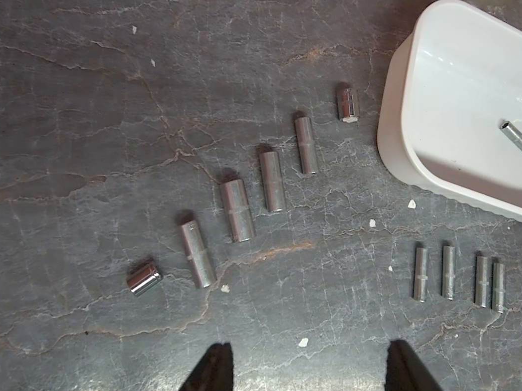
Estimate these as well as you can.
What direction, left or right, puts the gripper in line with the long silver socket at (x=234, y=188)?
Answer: For the long silver socket at (x=234, y=188), it's left.
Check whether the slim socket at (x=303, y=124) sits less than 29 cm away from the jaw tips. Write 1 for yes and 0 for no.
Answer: 1
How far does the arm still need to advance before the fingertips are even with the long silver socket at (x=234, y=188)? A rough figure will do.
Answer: Something like 17 cm.
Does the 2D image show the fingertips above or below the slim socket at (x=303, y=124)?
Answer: In the 2D image, the fingertips are below the slim socket at (x=303, y=124).
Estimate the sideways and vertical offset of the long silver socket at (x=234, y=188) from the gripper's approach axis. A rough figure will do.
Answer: Go 6 cm to the left and 5 cm down.
